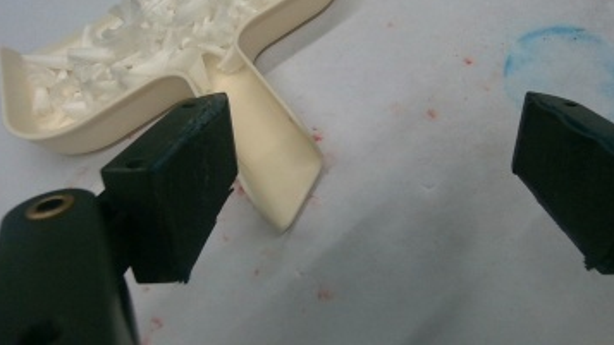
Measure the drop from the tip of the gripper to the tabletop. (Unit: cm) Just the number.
3.3

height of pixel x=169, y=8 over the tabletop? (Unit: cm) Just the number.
2.3

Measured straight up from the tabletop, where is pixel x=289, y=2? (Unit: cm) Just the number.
1.7

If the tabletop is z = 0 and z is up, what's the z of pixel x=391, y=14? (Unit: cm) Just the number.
0.0

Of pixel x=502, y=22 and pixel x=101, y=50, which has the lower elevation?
pixel x=502, y=22

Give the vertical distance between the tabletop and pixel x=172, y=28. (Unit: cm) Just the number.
2.1

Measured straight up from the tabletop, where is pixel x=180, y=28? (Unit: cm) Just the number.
2.0

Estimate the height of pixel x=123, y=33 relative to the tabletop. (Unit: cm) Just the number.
2.4

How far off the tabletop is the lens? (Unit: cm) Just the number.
12.2

